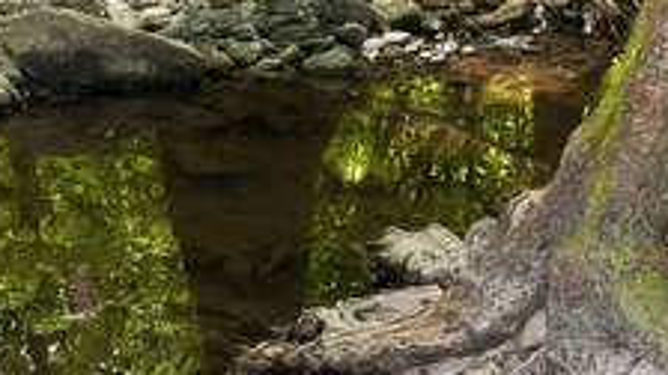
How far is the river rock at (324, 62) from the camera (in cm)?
904.7
